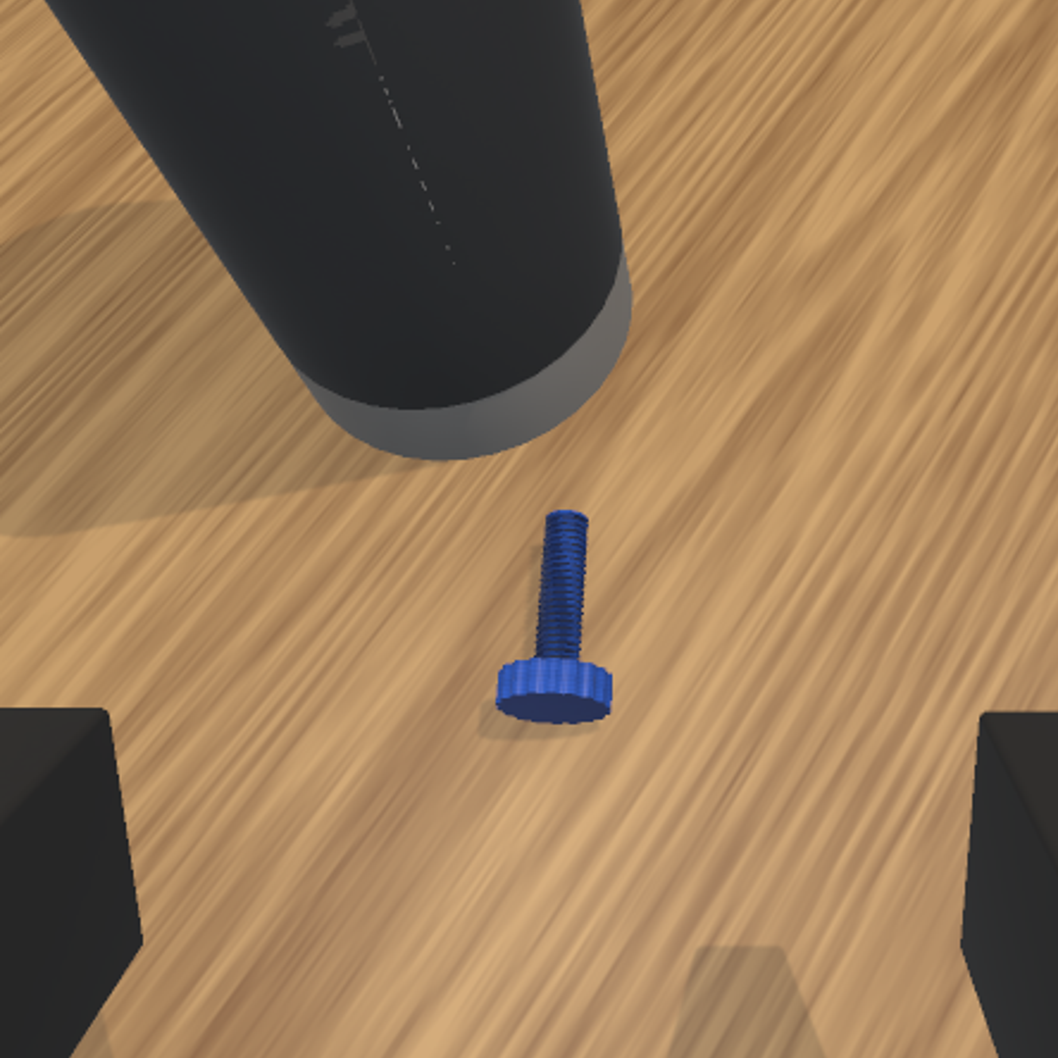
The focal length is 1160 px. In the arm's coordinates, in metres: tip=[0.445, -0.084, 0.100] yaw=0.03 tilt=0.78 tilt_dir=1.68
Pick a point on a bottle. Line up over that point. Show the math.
Bottle: at (349, 77)
Going straight down, the gripper lands at: (627, 920)
Offset right in the image ~ -0.019 m
Offset up in the image ~ 0.064 m
Image right, in the arm's axes = (cos(yaw), sin(yaw)) = (cos(0.03), sin(0.03)) = (1.000, 0.030)
Image up, in the arm's axes = (-sin(yaw), cos(yaw)) = (-0.030, 1.000)
Move = offset right * image right + offset up * image up = -0.019 * (1.000, 0.030) + 0.064 * (-0.030, 1.000) = (-0.021, 0.063) m
New position = tip + move = (0.445, -0.084) + (-0.021, 0.063) = (0.424, -0.021) m
Length of the move = sqrt((-0.021)**2 + 0.063**2) = 0.066 m
Lined up before the move (within 0.02 m)? 0.066 >= 0.02, so no
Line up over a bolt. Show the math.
Bolt: at (556, 668)
Going straight down, the gripper lands at: (627, 920)
Offset right in the image ~ -0.008 m
Offset up in the image ~ 0.026 m
Image right, in the arm's axes = (cos(yaw), sin(yaw)) = (cos(0.03), sin(0.03)) = (1.000, 0.030)
Image up, in the arm's axes = (-sin(yaw), cos(yaw)) = (-0.030, 1.000)
Move = offset right * image right + offset up * image up = -0.008 * (1.000, 0.030) + 0.026 * (-0.030, 1.000) = (-0.009, 0.026) m
New position = tip + move = (0.445, -0.084) + (-0.009, 0.026) = (0.436, -0.058) m
Length of the move = sqrt((-0.009)**2 + 0.026**2) = 0.028 m
Lined up before the move (within 0.02 m)? 0.028 >= 0.02, so no
